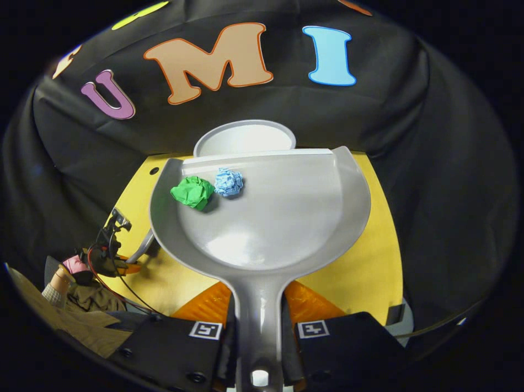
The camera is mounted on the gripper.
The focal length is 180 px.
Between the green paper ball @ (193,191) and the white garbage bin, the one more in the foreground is the green paper ball.
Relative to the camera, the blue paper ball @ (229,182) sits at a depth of 16.9 centimeters.
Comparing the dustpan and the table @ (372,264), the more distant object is the table.
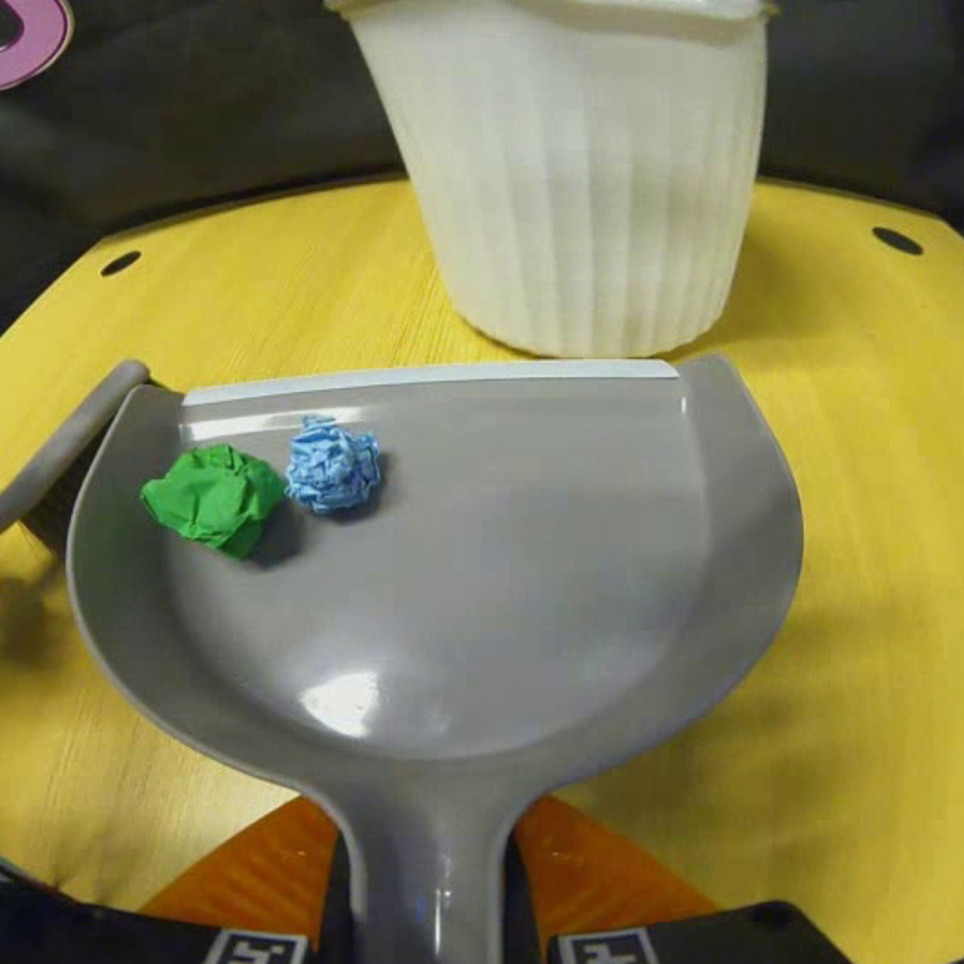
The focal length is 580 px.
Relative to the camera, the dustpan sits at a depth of 16.4 centimeters.
